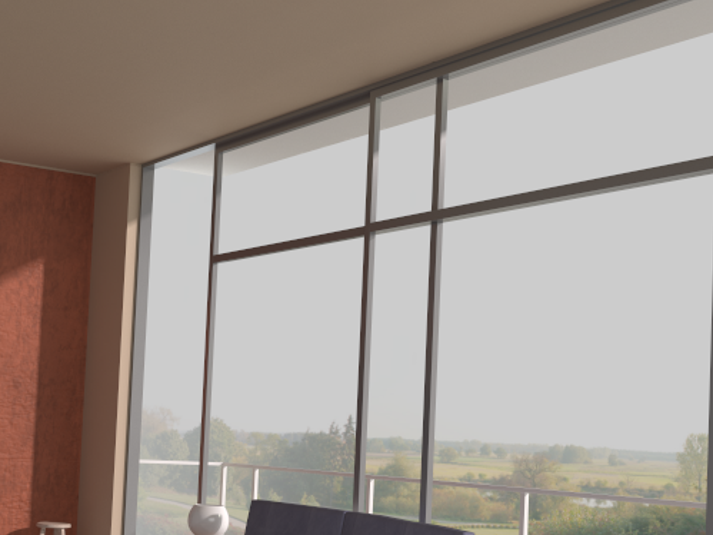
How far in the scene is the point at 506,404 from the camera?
25261 millimetres

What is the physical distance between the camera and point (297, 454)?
2535 centimetres

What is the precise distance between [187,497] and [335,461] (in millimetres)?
3095

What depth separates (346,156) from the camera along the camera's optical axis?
26.1 metres

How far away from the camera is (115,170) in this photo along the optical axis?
9.08 m

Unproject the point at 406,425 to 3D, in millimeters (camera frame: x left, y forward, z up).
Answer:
(-1000, 25315, -3158)

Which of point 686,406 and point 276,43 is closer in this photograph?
point 276,43

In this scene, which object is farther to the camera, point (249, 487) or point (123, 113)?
point (249, 487)

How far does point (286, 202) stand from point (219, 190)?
18.0 m

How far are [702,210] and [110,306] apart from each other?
18753 mm

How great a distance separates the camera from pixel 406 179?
25999 mm

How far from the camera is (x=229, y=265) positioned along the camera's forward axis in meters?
26.0

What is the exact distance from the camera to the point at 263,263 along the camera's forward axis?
1021 inches

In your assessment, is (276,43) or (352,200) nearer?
(276,43)

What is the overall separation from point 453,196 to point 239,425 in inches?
249

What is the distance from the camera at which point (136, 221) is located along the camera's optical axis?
8.87 metres

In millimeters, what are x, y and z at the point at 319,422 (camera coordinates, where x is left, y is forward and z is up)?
(745, 25423, -3124)

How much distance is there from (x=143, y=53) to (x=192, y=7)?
0.77 metres

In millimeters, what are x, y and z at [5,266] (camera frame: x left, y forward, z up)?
(2490, 8860, 10)

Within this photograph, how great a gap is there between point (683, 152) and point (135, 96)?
20.2 metres

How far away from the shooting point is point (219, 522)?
21.7 feet

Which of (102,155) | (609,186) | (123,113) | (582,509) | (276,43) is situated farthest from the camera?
(582,509)

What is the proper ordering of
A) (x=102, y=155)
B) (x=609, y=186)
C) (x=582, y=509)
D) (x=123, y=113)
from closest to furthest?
(x=609, y=186)
(x=123, y=113)
(x=102, y=155)
(x=582, y=509)
